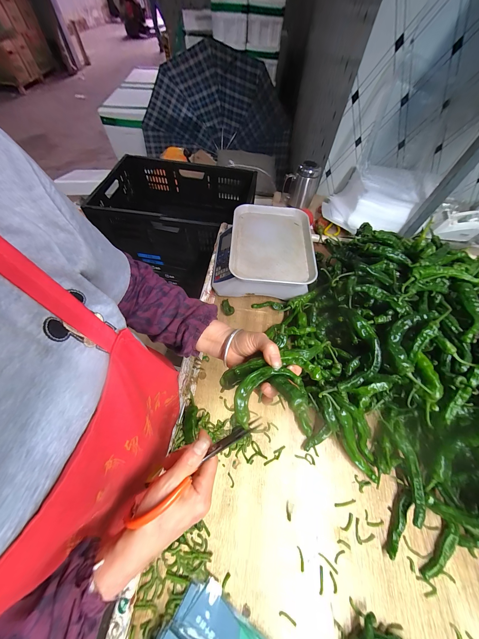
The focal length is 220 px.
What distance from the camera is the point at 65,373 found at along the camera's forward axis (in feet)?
0.569

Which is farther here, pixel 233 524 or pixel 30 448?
pixel 233 524

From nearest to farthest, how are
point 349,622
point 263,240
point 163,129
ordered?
1. point 349,622
2. point 263,240
3. point 163,129

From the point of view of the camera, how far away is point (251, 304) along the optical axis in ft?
2.037

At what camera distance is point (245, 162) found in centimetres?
121.7

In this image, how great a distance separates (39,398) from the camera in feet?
0.530

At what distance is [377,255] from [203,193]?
3.013ft

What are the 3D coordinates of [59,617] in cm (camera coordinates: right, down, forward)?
(-15.1, 25.0, 18.5)

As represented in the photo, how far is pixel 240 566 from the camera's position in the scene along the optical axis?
14.33 inches

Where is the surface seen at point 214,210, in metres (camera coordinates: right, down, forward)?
(-0.132, -0.570, 1.152)

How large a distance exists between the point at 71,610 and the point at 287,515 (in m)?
0.330

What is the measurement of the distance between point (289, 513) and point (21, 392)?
0.457m

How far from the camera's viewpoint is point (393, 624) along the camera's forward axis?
34.0 cm

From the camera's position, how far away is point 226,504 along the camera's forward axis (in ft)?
1.317

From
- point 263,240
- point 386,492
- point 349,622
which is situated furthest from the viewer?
point 263,240

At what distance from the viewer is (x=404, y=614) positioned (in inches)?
13.67

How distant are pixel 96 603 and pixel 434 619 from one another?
1.664ft

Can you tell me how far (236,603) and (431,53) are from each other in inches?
47.63

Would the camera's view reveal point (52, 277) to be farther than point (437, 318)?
No

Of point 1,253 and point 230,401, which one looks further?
point 230,401

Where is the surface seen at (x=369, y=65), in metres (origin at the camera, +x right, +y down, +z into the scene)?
(0.331, -0.650, 0.561)

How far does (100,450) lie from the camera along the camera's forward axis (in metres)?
0.214

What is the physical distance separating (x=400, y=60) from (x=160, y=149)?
64.52 inches
